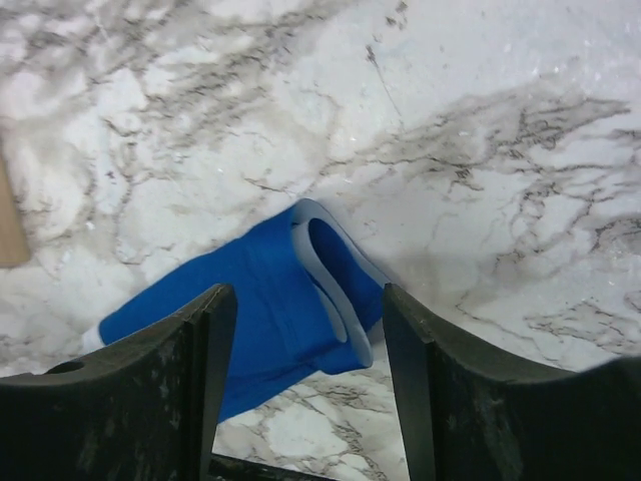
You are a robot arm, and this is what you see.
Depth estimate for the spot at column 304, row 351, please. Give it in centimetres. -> I'd estimate 20.0 cm.
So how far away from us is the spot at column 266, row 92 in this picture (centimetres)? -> It's 21.3 cm away.
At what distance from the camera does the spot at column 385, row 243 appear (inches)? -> 8.1 in, roughly.
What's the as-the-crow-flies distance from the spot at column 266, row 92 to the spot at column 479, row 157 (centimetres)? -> Straight line: 11.6 cm.
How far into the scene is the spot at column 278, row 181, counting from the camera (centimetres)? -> I'd estimate 22.2 cm.
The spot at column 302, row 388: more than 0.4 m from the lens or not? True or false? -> false
